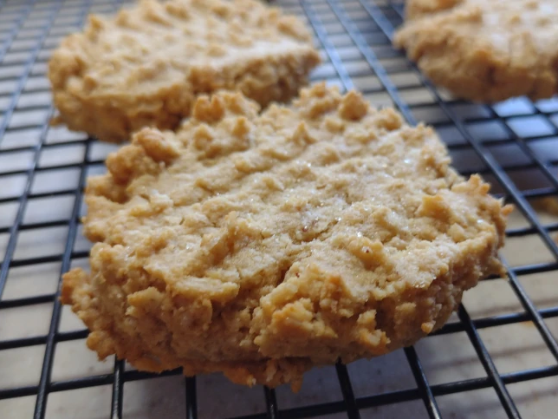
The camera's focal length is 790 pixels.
Question: Compute the depth of the cookie with crosshatch marks seen at 277,240 in camera coordinates.
Answer: 113 mm.

Question: Find the distance between the spot at pixel 120,273 and the camera.
Answer: 111 mm.

Question: Tell me the distance from the viewpoint to the spot at pixel 113,175.
Answer: 127 mm.

Question: How far is the cookie with crosshatch marks seen at 277,240 to the spot at pixel 214,108?
Answer: 35 mm.

